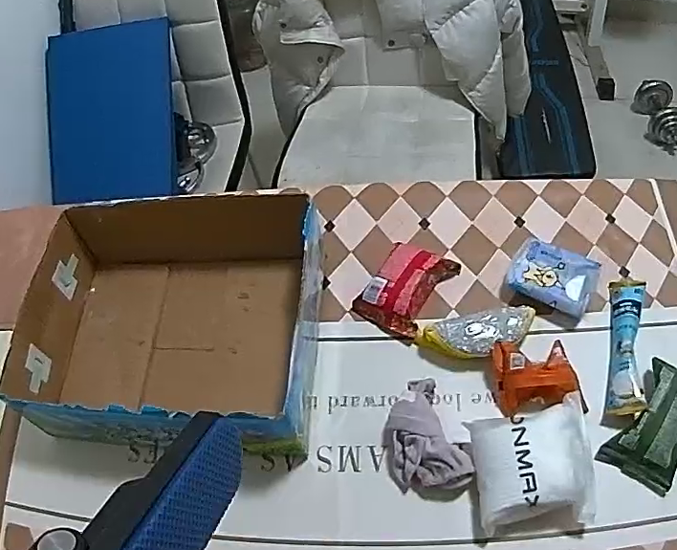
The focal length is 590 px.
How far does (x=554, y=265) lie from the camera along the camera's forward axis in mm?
640

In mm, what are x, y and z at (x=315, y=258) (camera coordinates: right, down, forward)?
(-25, -17, 630)

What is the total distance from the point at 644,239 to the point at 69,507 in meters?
0.771

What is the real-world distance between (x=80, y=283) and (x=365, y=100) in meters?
0.853

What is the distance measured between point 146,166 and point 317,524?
0.905m

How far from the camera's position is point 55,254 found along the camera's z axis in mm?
689

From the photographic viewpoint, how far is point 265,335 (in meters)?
0.671

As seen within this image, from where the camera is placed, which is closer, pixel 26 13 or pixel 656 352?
pixel 656 352

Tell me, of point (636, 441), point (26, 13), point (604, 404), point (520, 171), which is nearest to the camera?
point (636, 441)

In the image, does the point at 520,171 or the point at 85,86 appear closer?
the point at 85,86

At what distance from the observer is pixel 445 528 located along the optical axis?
0.522 m

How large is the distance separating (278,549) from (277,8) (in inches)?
44.26

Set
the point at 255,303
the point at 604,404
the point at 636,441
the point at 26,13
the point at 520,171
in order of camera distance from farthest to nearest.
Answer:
the point at 520,171, the point at 26,13, the point at 255,303, the point at 604,404, the point at 636,441

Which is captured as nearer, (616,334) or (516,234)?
(616,334)

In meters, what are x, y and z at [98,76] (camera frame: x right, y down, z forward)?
(-0.555, -0.421, 1.188)

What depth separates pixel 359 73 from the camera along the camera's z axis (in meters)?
1.363

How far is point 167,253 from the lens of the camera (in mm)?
744

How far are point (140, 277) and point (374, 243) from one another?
31.2 cm

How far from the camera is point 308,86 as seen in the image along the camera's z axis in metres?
1.375

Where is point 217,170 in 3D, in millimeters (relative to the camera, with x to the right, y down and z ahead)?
(-280, -229, 1304)

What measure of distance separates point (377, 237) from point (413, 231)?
0.151 ft

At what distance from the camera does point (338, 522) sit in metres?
0.543

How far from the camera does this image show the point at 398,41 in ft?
4.254
